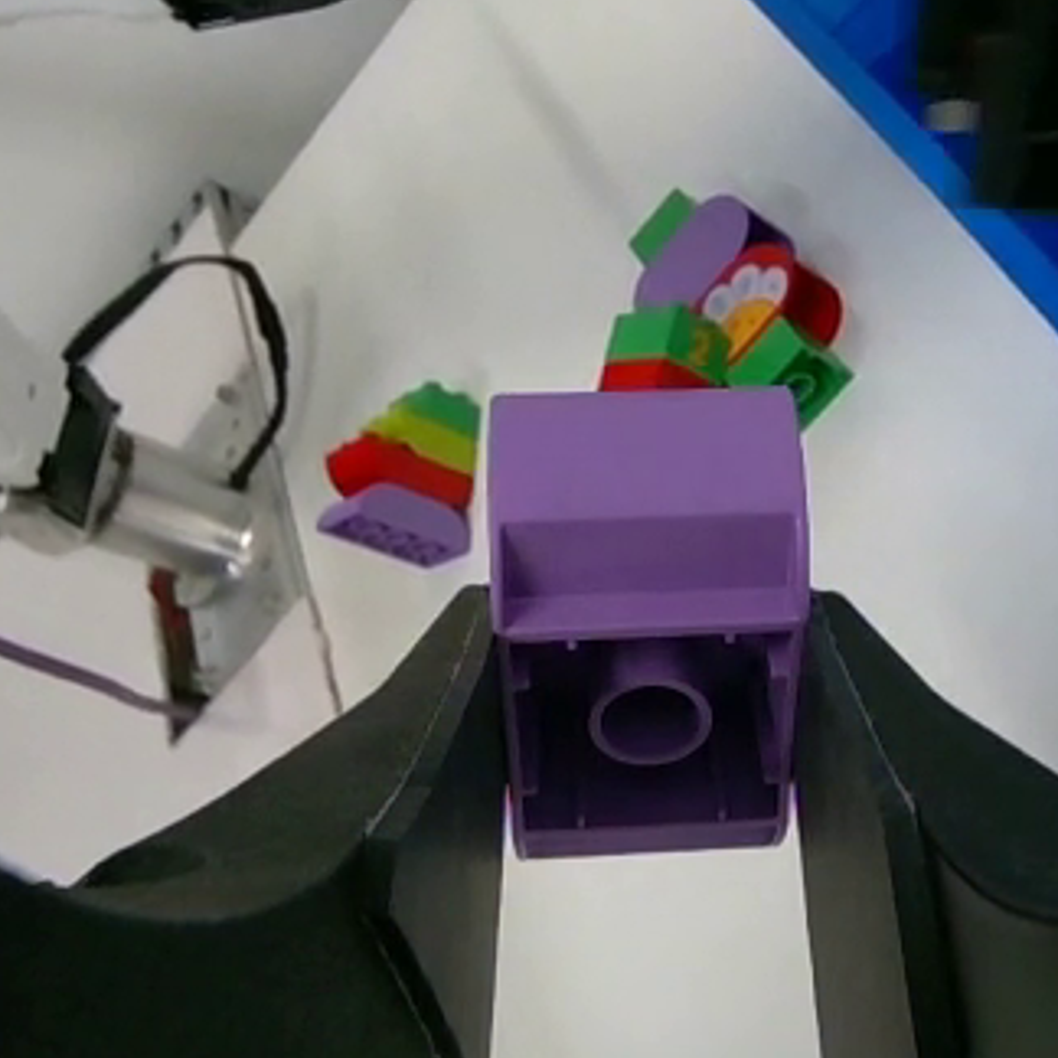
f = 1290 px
Query: If a robot cleared objects in order of distance from the camera, farthest first, would the purple brick near <726, 223> be cleared before the purple lego near <644, 507>?
Result: yes
Query: If pixel rows were numbered from the bottom of the photo upward, which of the purple lego near <644, 507> or the purple brick near <726, 223> would sit on a lower-numbered row?
Result: the purple lego
Query: In a nearest-first ordering of the purple brick near <726, 223> and the purple lego near <644, 507> by distance from the camera, would placing the purple lego near <644, 507> second be correct or wrong?
Result: wrong
Query: If the items were listed from top to bottom as they appear in the image, would the purple brick near <726, 223> come before the purple lego near <644, 507>?
Result: yes
